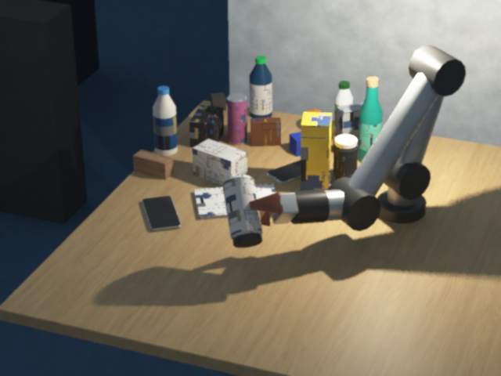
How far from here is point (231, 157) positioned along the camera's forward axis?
304.0 centimetres

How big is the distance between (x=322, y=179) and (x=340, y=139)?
11.4 centimetres

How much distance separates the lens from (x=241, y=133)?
3252 mm

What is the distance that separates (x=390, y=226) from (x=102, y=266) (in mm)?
691

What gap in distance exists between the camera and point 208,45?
5983mm

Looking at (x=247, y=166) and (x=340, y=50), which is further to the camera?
(x=340, y=50)

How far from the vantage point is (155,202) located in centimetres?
298.4

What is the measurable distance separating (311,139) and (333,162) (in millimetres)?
232

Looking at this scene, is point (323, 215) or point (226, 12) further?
point (226, 12)

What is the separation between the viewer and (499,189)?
3.04 metres

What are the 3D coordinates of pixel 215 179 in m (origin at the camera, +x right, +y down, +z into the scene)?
(-0.089, -0.021, 3.080)

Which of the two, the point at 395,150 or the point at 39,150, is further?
the point at 39,150

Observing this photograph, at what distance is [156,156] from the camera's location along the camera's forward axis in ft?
10.23

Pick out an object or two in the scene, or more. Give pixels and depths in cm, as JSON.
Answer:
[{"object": "jar", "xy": [344, 157], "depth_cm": 302.1}, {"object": "bottle", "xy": [369, 118], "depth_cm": 310.1}]

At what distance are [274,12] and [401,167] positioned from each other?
90.6cm

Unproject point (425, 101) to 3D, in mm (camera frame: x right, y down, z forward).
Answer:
(401, -198, 2772)

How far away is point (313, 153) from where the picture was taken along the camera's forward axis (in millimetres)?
2980

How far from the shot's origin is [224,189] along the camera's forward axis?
270.8cm
